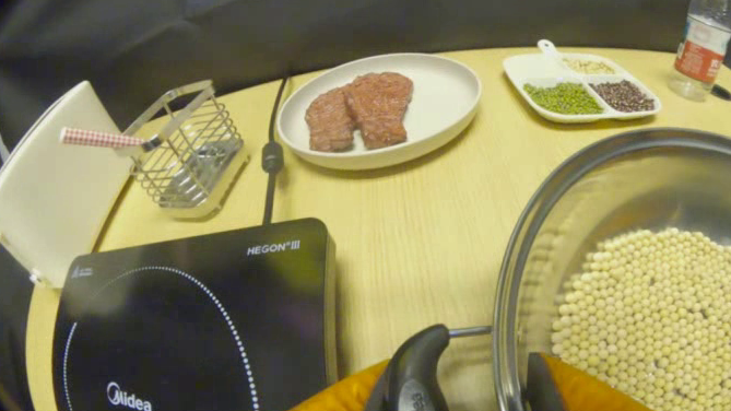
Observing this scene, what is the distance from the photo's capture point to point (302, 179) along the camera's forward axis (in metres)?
0.33

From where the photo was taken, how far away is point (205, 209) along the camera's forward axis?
0.32 metres

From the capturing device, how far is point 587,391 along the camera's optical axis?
89mm

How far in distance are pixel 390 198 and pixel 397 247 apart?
0.178ft

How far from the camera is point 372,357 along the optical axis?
19.7 centimetres

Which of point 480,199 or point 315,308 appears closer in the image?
point 315,308

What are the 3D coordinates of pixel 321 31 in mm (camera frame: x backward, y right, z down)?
(-450, -79, -283)

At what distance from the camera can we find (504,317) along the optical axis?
12.0cm

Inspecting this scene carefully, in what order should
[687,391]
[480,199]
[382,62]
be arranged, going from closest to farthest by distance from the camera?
[687,391]
[480,199]
[382,62]

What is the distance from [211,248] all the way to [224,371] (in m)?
0.10

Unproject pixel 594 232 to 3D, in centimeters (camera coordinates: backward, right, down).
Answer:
(-18.2, 14.1, 1.9)

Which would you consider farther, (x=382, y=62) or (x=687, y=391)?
(x=382, y=62)

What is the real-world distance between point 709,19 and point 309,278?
20.66 inches

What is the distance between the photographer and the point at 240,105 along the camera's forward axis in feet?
1.59

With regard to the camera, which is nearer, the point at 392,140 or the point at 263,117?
the point at 392,140

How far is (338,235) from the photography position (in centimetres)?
27.2

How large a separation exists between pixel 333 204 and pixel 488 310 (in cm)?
16.1

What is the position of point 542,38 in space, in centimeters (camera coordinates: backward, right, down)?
(-42.5, 25.1, -29.5)

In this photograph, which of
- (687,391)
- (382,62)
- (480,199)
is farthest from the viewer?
(382,62)

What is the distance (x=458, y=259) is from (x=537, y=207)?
0.313 ft

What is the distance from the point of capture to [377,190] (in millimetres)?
297

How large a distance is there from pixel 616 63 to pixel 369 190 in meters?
0.42

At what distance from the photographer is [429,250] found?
0.793 ft
